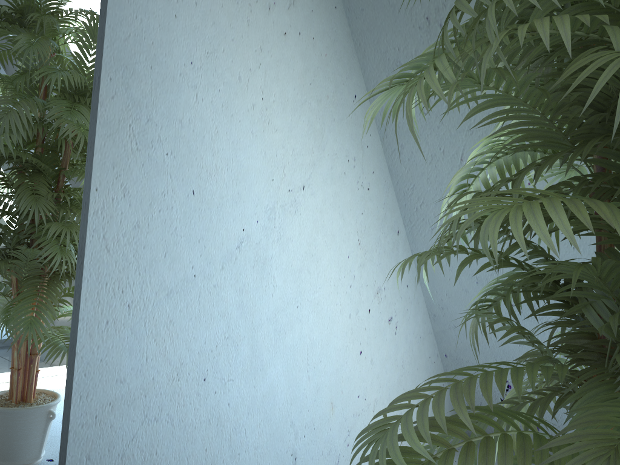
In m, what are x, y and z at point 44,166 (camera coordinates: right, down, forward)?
(-0.57, -0.14, 1.15)

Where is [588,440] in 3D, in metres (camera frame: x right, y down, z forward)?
(0.29, 0.22, 0.56)

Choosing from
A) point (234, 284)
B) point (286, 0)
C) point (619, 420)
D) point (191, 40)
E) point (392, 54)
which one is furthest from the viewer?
point (392, 54)

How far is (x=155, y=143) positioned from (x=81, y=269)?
36 centimetres

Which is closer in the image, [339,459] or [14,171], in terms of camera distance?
[14,171]

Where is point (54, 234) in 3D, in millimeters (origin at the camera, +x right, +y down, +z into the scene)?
(-558, 3, 1171)

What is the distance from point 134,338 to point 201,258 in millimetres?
277

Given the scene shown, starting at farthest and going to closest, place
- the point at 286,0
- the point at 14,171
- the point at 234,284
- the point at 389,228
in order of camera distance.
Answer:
the point at 389,228
the point at 286,0
the point at 234,284
the point at 14,171

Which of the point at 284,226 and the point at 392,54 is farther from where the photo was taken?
the point at 392,54

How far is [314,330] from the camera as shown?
1.87 meters

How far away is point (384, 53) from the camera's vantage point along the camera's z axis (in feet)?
6.32

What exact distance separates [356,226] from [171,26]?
0.99 metres

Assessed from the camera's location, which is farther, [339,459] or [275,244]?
[339,459]

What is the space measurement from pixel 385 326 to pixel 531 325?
605mm

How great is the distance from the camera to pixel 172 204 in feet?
4.55

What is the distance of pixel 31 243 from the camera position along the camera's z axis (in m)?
1.13

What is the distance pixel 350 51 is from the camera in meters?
1.97

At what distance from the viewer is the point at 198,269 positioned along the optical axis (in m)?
1.46

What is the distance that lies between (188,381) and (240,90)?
829 millimetres

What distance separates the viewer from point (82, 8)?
120cm

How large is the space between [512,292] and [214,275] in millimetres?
838

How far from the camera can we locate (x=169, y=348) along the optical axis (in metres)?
1.40

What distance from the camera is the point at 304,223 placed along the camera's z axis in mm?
1806
